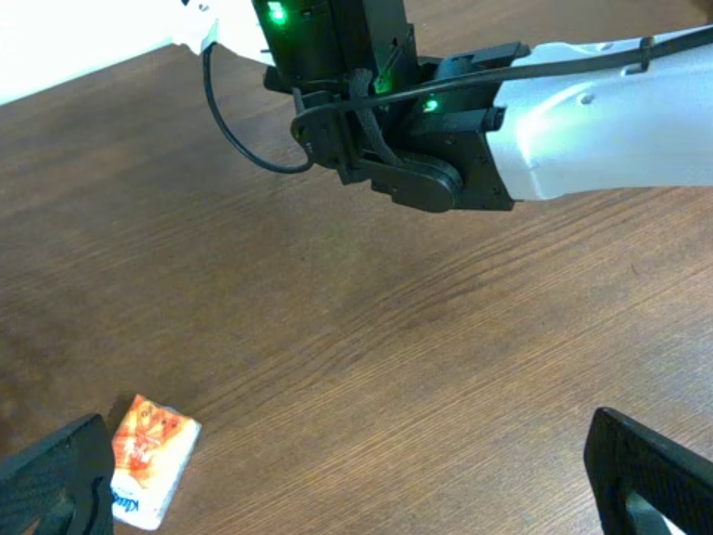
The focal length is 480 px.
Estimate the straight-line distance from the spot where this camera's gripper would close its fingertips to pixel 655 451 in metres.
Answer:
0.053

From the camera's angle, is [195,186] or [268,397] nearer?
[268,397]

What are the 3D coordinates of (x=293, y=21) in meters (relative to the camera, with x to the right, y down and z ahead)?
(-0.030, -0.115, 0.225)

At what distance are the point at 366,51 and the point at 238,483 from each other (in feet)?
0.968

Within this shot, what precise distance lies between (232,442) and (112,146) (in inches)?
12.60

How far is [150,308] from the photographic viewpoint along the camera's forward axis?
1.321ft

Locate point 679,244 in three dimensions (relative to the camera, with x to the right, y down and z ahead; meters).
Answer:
(0.283, -0.020, 0.421)

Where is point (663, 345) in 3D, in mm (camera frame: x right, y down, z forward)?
(243, 62, 382)

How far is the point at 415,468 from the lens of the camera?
345 mm

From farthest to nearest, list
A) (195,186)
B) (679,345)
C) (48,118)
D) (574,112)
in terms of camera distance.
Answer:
(48,118) → (195,186) → (679,345) → (574,112)

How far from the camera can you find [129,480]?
12.49 inches

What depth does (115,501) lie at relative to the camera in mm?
314

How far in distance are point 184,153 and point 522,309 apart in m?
0.348

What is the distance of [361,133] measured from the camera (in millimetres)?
272

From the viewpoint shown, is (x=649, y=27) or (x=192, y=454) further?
(x=649, y=27)

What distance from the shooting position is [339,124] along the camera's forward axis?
0.882 feet

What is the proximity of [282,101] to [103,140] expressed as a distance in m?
0.186

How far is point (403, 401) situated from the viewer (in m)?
0.366

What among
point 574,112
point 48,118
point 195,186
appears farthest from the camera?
point 48,118

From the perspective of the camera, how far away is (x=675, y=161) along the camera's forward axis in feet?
0.638

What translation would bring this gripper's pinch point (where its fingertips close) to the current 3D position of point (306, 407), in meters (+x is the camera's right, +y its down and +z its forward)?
(-0.036, 0.073, 0.270)

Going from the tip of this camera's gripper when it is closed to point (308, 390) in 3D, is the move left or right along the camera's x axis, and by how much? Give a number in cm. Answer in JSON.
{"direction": "left", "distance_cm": 3.5}

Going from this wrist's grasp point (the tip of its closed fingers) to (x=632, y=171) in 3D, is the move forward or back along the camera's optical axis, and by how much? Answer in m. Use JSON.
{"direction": "forward", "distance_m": 0.113}

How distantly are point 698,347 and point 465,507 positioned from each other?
0.226m

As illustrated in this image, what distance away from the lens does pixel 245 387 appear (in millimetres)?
373

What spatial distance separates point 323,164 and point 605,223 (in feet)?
0.912

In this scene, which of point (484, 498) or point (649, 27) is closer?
point (484, 498)
